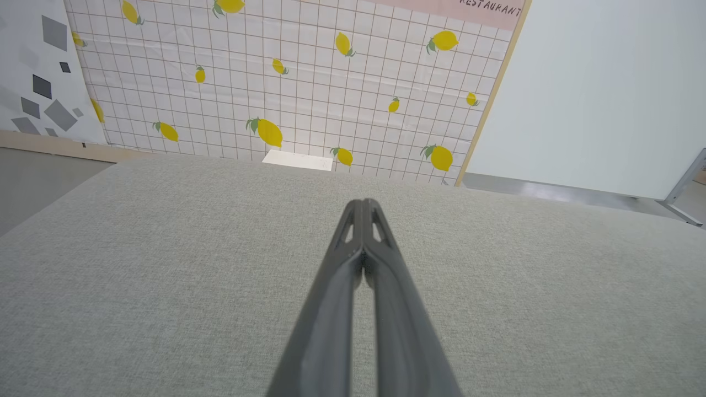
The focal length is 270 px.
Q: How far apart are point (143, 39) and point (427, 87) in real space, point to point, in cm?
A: 82.4
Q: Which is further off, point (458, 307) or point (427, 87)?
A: point (427, 87)
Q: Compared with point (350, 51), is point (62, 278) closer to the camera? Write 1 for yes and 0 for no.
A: 1
